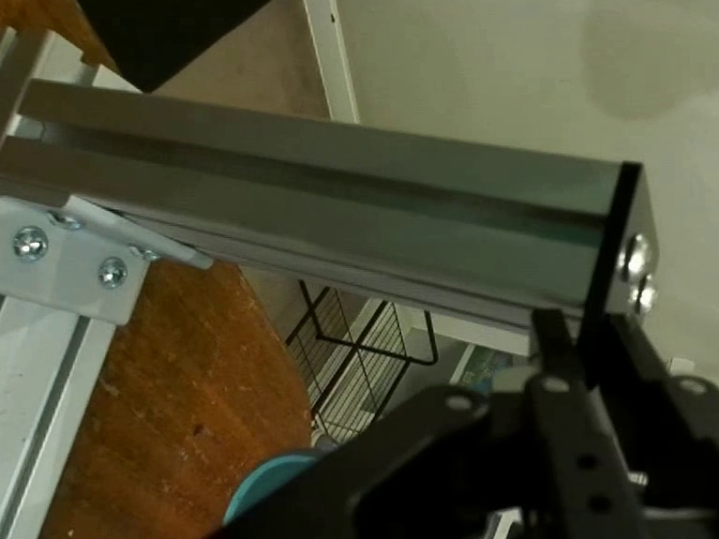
(1) Find the distance between the surface at (524,126) and the camera. Tell me briefly.
Solution: 170 cm from the camera.
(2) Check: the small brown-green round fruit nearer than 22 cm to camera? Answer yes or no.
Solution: This image doesn't seem to have a small brown-green round fruit in it.
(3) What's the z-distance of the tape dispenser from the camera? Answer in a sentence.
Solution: I can't spot any tape dispenser.
(4) Give a pixel on a black end plate, and its distance along the optical axis in cm.
Solution: (619,223), 16 cm
(5) Is distance camera to the surface at (345,274) smaller than 45 cm? Answer yes or no.
Solution: Yes
